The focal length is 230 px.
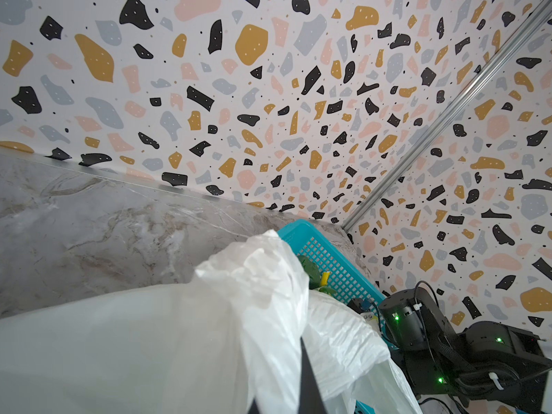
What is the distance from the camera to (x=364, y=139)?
2.258ft

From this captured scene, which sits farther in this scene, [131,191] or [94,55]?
[131,191]

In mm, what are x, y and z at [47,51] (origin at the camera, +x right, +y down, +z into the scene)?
(-336, -214, 377)

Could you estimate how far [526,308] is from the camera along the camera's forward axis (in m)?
0.53

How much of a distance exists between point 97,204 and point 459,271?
900mm

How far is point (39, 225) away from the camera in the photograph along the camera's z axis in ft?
1.18

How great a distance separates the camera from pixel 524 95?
58.7cm

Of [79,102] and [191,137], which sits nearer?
[79,102]

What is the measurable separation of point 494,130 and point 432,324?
2.116 ft

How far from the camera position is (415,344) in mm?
285

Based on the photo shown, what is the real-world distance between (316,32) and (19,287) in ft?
1.95

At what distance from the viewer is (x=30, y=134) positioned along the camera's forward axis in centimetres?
43.6

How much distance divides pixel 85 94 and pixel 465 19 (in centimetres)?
81.1

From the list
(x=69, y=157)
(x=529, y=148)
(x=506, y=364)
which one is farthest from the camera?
(x=529, y=148)

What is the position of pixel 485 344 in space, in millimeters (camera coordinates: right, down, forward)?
(247, 151, 249)

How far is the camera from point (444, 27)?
0.54 meters

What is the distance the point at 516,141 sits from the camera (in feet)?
1.93

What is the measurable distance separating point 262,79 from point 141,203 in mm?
340

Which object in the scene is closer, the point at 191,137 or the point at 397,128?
the point at 191,137

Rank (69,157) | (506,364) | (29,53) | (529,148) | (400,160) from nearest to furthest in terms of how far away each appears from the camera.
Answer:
1. (506,364)
2. (29,53)
3. (69,157)
4. (529,148)
5. (400,160)

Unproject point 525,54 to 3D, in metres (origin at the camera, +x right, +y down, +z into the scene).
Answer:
(0.662, -0.378, 0.593)

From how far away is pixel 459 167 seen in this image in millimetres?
680

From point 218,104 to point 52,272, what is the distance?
1.233 feet
